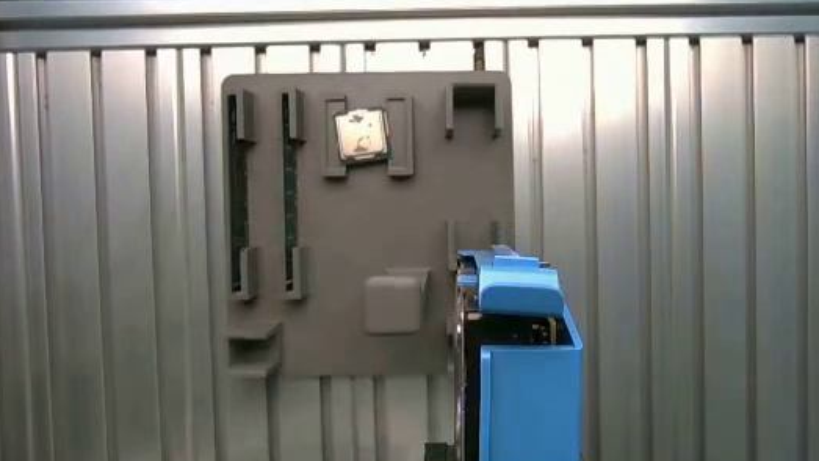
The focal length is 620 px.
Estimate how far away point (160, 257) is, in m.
0.451
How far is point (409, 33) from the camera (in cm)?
45.1
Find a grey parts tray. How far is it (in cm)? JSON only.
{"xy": [367, 176], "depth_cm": 44.3}
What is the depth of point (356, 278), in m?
0.446
